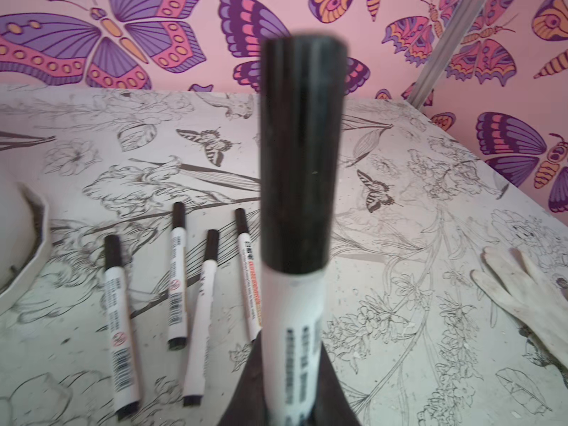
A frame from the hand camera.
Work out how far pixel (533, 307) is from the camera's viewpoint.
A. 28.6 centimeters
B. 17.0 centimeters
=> A
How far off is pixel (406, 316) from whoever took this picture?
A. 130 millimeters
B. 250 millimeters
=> B
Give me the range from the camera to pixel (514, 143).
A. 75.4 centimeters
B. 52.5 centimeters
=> B
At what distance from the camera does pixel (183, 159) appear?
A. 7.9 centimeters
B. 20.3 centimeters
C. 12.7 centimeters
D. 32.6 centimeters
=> D
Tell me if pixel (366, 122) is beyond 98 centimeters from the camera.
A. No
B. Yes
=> A
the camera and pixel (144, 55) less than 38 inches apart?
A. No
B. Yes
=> B
